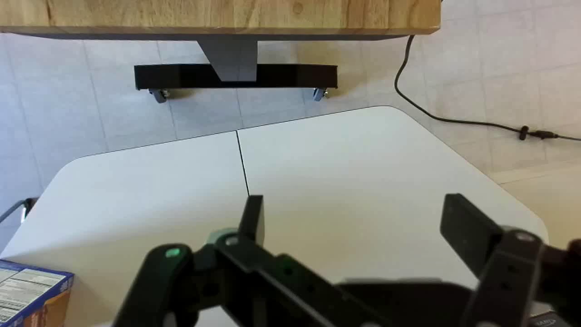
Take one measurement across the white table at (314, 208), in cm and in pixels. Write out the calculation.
Real span ~ 70.4 cm
Edge pixels: (9, 241), (503, 189)
Apparent span = sqrt((503 - 9)**2 + (241 - 189)**2) = 497 px
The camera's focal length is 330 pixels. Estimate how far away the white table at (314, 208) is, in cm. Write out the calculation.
Distance from the camera = focal length * real span / apparent span = 330 * 70.4 / 497 = 46.7 cm
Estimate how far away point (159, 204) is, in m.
0.462
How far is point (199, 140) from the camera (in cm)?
46.0
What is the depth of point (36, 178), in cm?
125.3
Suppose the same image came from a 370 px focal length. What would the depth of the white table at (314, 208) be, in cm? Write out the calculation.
Distance from the camera = focal length * real span / apparent span = 370 * 70.4 / 497 = 52.4 cm
